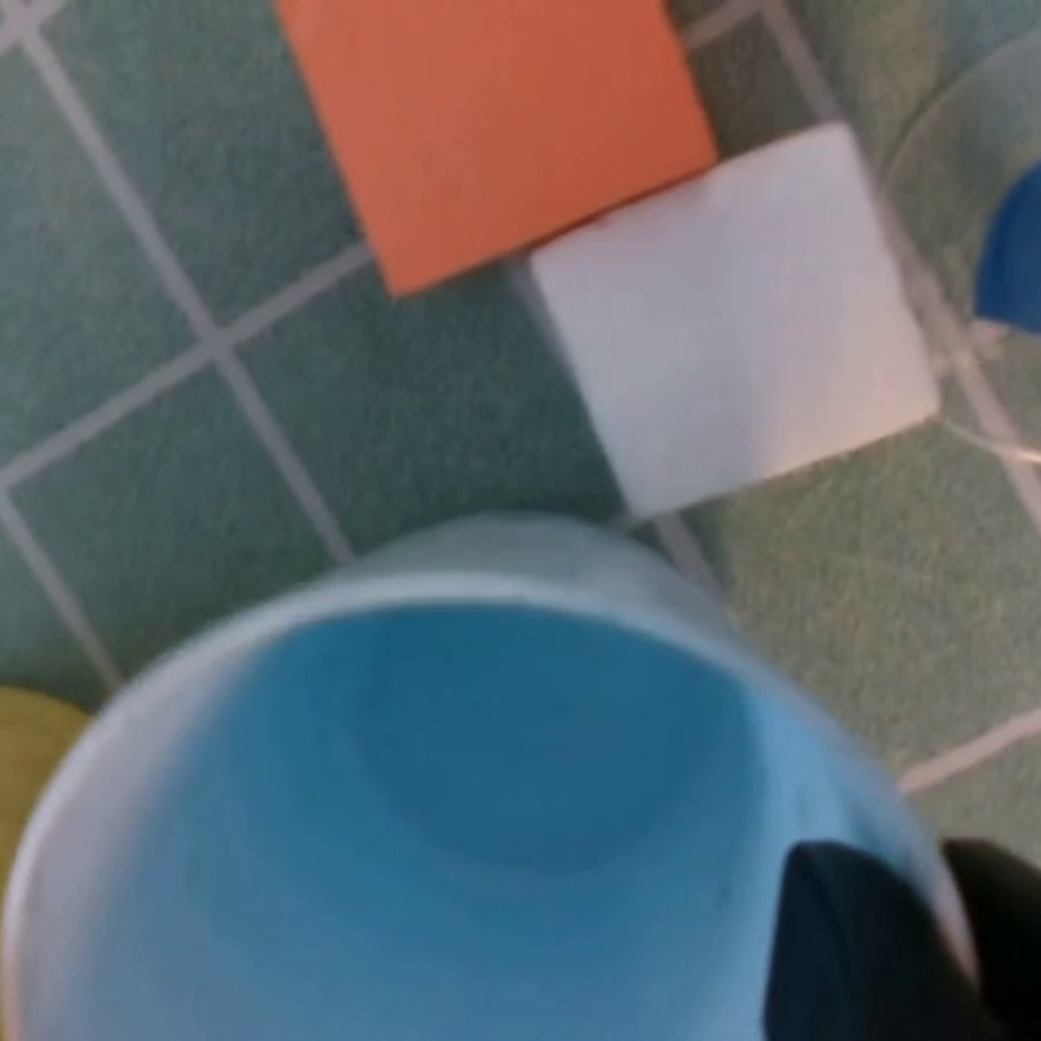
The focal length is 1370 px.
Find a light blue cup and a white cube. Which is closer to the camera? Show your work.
Light blue cup: pixel (451, 819), depth ≈ 19.8 cm
White cube: pixel (737, 330), depth ≈ 15.1 cm
Comparison: 15.1 < 19.8
Closer to the camera: white cube
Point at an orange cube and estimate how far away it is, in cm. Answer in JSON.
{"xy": [489, 123], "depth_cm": 14.6}
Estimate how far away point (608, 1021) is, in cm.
15.5
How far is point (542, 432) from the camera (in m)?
0.188
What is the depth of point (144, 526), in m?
0.200
